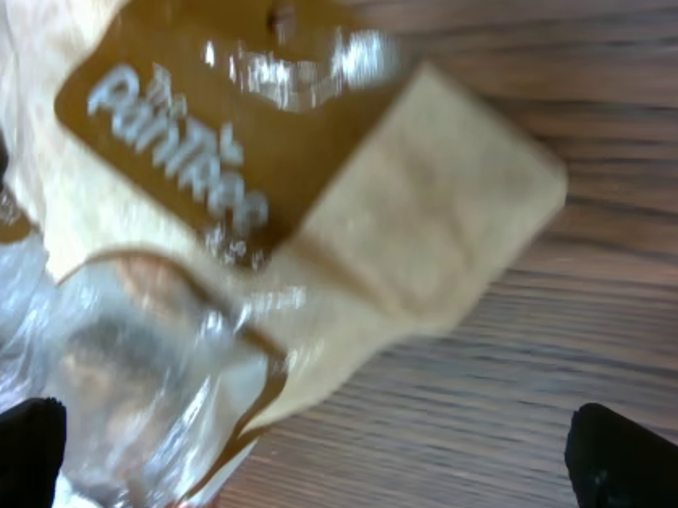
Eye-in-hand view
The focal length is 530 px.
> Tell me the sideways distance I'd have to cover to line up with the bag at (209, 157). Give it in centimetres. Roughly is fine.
left 3
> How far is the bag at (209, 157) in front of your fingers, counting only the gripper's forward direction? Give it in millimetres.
53
